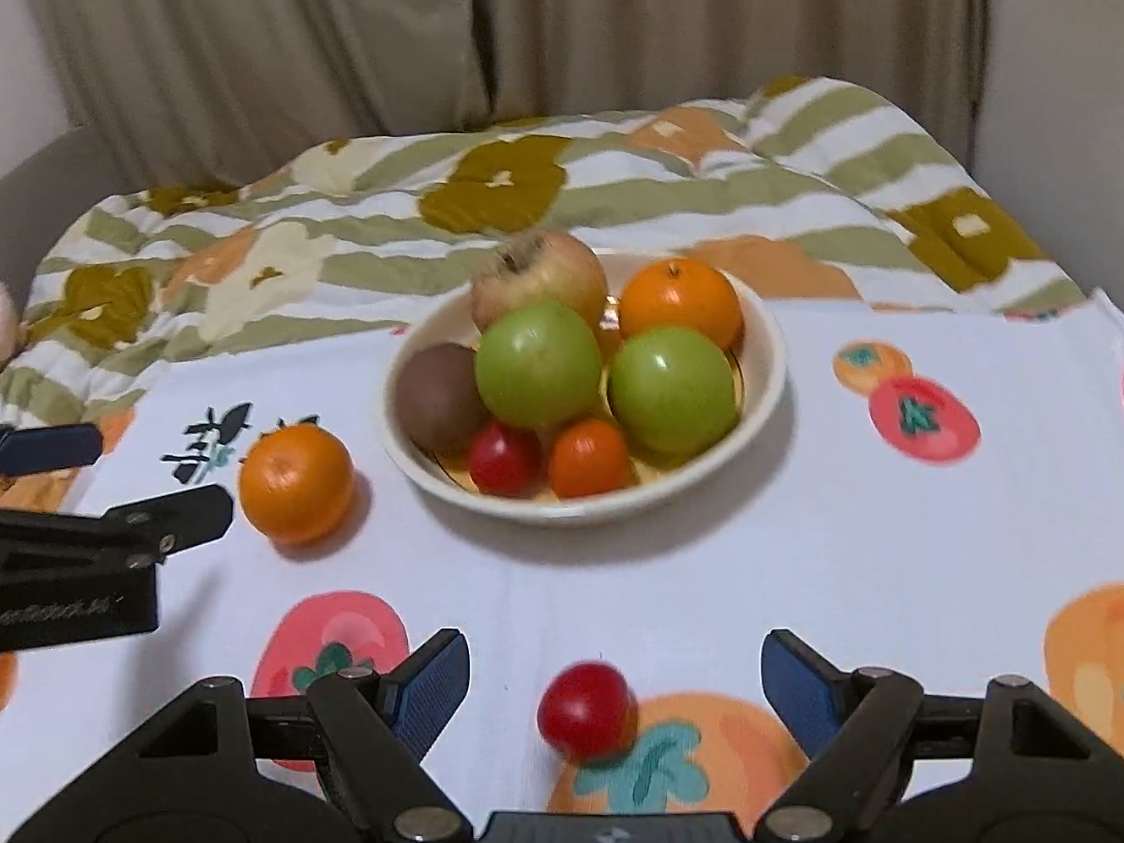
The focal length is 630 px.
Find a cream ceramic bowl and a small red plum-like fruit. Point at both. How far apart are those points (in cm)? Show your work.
Cream ceramic bowl: pixel (758, 394), depth ≈ 27.9 cm
Small red plum-like fruit: pixel (586, 709), depth ≈ 19.7 cm
Gap in the image plane ≈ 13.7 cm
Depth gap = 27.9 − 19.7 = 8.2 cm
Straight-line distance = √(gap in the image plane² + depth gap²) = √(13.7² + 8.2²) = 16.0 cm
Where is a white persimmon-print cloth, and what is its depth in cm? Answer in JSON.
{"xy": [898, 564], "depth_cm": 24.3}
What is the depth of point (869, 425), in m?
0.293
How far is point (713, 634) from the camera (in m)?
0.235
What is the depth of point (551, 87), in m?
1.128
